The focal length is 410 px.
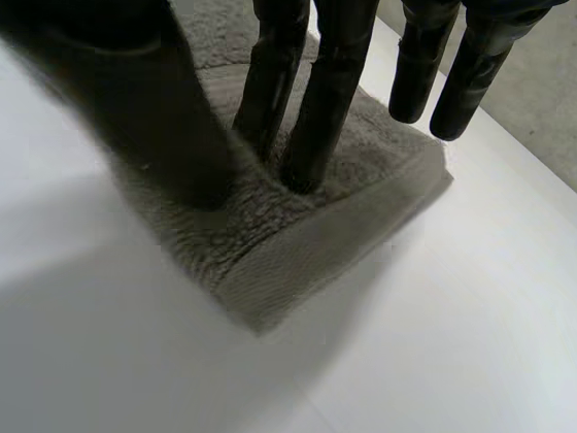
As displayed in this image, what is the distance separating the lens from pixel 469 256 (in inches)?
13.30

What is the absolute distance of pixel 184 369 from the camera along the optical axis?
0.193 m

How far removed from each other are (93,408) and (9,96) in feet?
0.604

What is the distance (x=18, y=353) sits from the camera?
0.557 feet

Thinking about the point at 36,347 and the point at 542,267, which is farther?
the point at 542,267

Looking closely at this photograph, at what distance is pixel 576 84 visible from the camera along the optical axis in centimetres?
48.7

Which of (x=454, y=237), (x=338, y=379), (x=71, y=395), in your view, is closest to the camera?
(x=71, y=395)

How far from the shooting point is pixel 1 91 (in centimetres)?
23.6

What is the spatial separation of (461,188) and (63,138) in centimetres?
33.5

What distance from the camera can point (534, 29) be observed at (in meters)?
0.496

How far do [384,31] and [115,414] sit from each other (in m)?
0.561

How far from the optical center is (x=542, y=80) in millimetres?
505

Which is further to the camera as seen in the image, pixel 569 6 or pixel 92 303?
pixel 569 6

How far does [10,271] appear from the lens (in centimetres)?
18.4

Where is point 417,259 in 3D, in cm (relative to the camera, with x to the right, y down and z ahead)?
(9.9, 3.3, 30.9)

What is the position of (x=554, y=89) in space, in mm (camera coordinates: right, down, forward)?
(329, -157, 500)

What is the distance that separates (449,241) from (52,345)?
0.290m

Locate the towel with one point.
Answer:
[271, 261]
